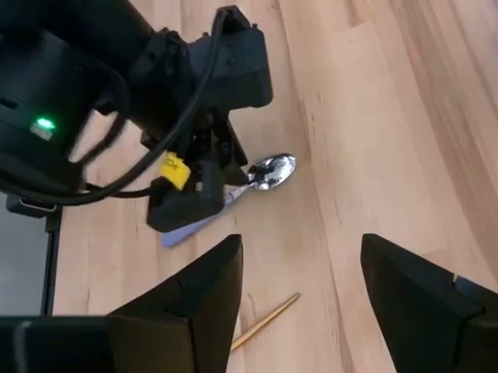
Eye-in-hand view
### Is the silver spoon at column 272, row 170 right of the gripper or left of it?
left

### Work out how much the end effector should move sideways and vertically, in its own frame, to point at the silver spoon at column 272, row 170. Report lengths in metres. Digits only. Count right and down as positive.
-0.01, 0.05

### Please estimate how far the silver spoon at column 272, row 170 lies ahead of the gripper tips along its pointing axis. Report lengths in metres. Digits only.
0.23

